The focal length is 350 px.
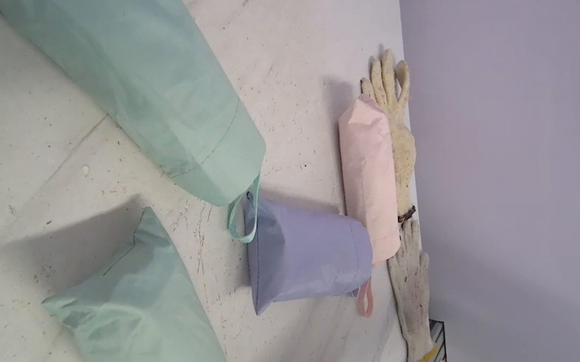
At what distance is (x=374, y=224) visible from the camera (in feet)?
1.348

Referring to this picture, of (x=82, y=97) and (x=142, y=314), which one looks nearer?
(x=142, y=314)

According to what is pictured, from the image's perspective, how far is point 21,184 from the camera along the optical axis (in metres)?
0.155

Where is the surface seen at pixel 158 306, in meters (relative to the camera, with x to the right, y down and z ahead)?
(-0.069, 0.062, 0.170)

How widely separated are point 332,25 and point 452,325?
58.7 cm

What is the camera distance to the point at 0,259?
0.473ft

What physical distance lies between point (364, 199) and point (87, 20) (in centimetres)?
31.5

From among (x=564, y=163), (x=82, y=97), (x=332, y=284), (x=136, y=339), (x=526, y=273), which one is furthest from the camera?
(x=526, y=273)

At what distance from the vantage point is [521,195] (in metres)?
0.617

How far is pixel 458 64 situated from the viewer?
626 mm

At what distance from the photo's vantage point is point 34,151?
162 mm

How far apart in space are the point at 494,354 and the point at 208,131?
2.376 ft

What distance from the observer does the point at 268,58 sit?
0.324m

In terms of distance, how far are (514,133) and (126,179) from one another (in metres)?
0.594

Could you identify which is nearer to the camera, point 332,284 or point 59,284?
point 59,284

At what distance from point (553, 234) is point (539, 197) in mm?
59

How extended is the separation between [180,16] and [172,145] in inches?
2.46

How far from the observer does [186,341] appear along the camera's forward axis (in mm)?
183

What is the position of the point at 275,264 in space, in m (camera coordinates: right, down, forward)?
(-0.012, 0.061, 0.263)

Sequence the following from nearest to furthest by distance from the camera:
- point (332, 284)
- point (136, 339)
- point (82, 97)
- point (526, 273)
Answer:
point (136, 339) < point (82, 97) < point (332, 284) < point (526, 273)

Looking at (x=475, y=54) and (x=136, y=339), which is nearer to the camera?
(x=136, y=339)

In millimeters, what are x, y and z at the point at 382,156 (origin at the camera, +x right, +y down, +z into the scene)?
(95, -21, 401)

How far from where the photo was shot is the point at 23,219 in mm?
155
